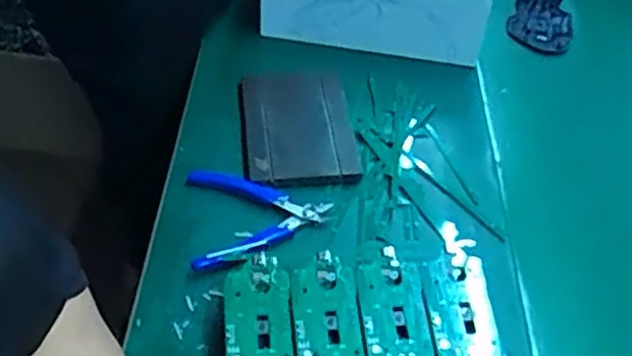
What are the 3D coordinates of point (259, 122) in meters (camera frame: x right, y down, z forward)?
(-0.052, -0.050, 0.661)

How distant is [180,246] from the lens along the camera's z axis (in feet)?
1.859

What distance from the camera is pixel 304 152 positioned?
631mm

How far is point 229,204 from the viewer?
1.965 ft

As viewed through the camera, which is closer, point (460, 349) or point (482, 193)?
point (460, 349)

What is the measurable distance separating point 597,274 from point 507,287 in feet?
1.841

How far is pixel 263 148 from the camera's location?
63.8 centimetres

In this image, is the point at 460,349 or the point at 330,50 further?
the point at 330,50

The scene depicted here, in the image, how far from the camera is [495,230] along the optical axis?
0.598 meters

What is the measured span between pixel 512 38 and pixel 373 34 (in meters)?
0.181

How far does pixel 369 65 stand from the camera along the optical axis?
2.376 feet

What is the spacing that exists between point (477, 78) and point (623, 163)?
328 mm

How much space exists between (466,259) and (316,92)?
22.3 centimetres

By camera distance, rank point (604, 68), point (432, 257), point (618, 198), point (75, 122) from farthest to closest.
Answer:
point (75, 122) → point (618, 198) → point (604, 68) → point (432, 257)

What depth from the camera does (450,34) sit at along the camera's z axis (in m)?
0.689

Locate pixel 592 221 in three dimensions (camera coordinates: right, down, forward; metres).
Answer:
(0.379, 0.060, 1.008)

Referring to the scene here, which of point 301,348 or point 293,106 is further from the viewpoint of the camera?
point 293,106

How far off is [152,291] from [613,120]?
0.616 metres

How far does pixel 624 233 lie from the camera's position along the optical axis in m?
1.012

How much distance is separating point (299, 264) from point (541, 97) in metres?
0.461

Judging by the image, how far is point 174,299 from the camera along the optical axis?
53.4cm

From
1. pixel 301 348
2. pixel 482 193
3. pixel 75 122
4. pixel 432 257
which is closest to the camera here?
pixel 301 348

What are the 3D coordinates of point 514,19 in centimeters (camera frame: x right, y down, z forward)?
(22.0, -17.5, 81.5)
